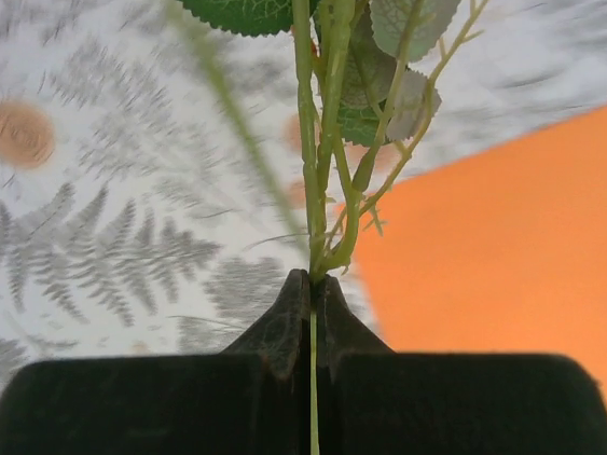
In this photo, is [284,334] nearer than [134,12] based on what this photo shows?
Yes

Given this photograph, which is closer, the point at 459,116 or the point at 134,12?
the point at 134,12

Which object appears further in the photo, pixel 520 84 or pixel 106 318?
pixel 106 318

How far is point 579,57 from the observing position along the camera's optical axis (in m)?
0.259

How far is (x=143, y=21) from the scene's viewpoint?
0.243 metres

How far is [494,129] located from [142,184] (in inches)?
9.02

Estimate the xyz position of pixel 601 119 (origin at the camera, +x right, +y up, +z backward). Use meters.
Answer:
(0.195, 0.071, -0.271)

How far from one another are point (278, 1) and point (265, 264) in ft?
0.633

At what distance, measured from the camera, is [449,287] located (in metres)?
0.302

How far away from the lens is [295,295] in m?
0.117

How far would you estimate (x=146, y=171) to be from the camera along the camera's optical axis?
0.268 m

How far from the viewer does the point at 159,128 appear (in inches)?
10.27

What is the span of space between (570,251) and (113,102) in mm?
323

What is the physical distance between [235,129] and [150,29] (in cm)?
7.4

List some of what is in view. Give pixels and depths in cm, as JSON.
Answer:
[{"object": "orange paper", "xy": [529, 249], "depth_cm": 29.6}]

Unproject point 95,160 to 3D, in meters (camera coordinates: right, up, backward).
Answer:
(-0.130, 0.042, -0.265)

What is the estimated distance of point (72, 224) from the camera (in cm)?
27.6

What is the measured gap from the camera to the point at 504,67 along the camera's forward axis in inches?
10.20
